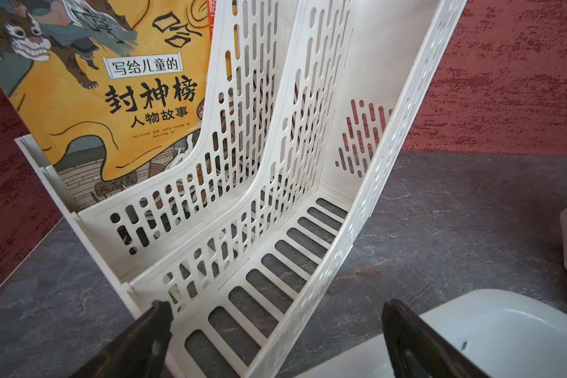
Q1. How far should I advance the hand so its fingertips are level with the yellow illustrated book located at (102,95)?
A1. 11.8 cm

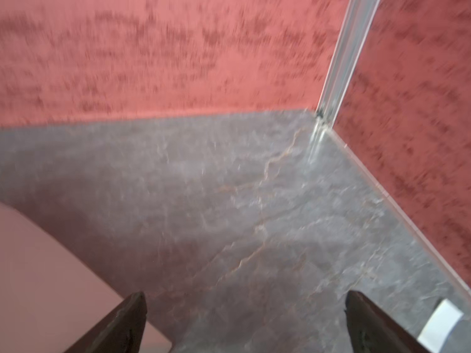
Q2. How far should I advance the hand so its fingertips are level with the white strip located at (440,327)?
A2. 5.5 cm

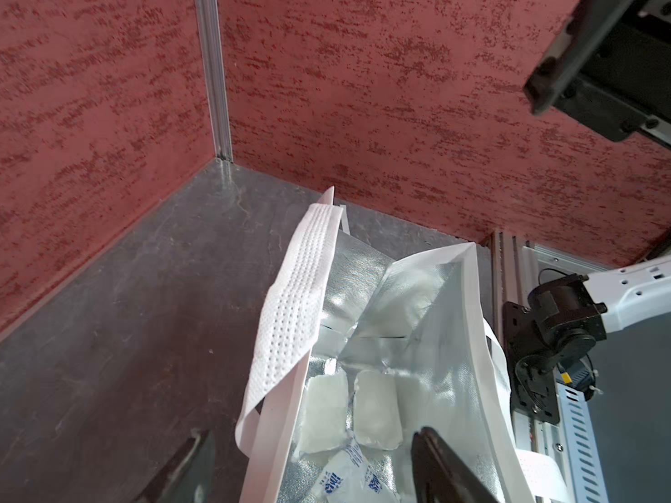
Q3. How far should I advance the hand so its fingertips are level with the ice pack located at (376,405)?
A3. 22.2 cm

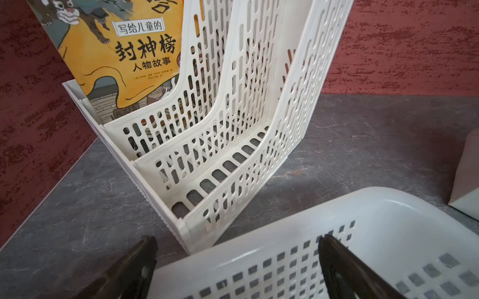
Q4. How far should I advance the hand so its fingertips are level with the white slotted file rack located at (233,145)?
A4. 20.1 cm

